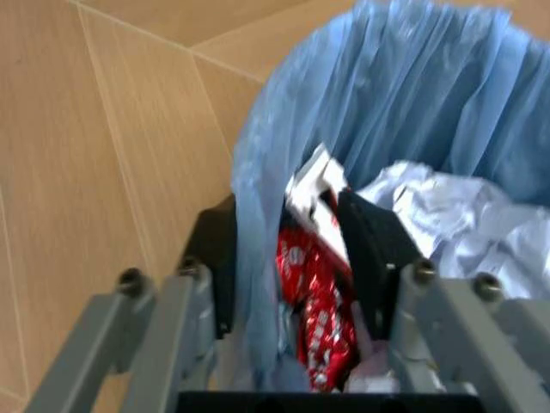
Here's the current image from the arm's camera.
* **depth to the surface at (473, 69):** 17.3 centimeters
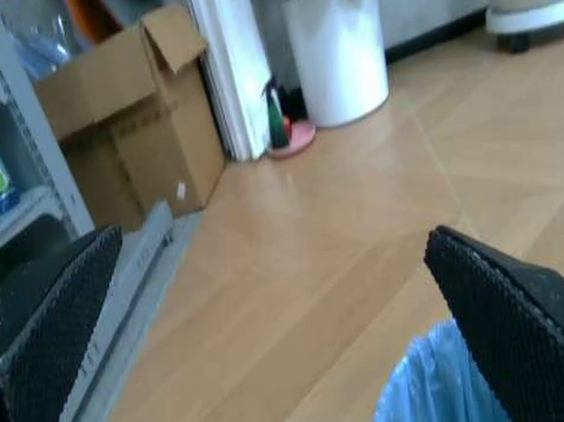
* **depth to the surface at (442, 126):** 130.1 centimeters
